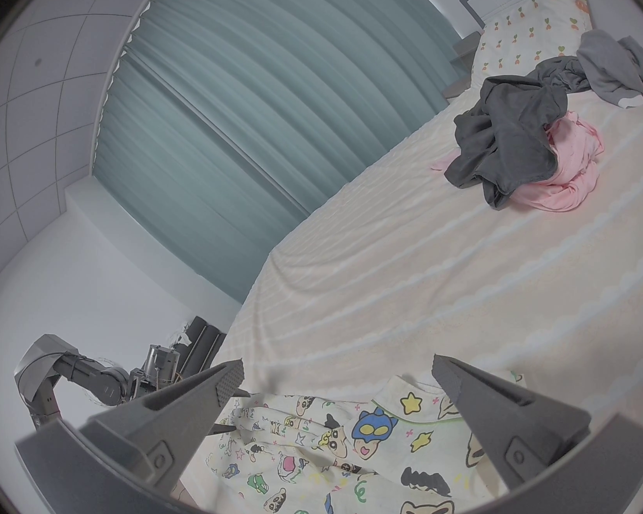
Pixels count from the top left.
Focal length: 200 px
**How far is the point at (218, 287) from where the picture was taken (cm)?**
242.0 cm.

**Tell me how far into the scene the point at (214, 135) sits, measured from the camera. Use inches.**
52.4 in.

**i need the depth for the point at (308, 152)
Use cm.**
135.4 cm.

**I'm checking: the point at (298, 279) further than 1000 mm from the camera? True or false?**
False.

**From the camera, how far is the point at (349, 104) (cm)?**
111.4 cm.

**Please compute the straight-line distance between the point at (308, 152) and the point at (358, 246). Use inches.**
44.2 in.

